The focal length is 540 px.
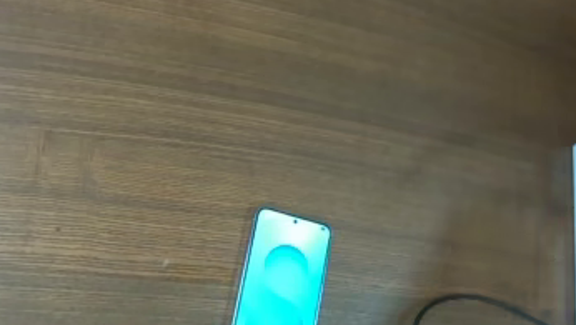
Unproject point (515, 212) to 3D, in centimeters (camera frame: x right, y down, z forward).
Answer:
(22.4, 5.2, 57.0)

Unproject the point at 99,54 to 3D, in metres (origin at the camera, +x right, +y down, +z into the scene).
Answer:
(-0.152, -0.087, 0.426)

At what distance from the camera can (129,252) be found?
1.313 ft

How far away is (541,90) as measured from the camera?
0.62 metres

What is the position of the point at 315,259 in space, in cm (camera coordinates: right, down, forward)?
(2.2, 8.2, 45.6)

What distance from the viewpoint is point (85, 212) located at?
393 millimetres

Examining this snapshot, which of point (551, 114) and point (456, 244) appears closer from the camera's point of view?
point (456, 244)

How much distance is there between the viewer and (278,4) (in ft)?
1.67

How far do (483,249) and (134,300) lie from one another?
33.9 centimetres

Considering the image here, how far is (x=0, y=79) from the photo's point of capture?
38.9 cm

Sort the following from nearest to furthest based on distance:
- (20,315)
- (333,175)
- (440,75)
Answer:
(20,315)
(333,175)
(440,75)

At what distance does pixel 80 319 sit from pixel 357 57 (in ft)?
1.12

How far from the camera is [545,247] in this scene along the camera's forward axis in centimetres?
57.7

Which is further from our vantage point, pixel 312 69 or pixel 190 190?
pixel 312 69

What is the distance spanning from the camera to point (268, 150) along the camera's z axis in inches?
18.50

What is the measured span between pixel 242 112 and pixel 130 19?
0.396 feet

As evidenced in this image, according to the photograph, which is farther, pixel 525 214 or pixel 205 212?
pixel 525 214

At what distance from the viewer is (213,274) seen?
0.42m

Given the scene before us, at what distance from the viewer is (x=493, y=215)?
0.56m

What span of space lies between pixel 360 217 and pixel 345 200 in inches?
0.81

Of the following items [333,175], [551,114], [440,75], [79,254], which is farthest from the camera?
[551,114]

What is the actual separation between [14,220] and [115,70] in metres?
0.14

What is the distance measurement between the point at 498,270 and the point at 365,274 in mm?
149
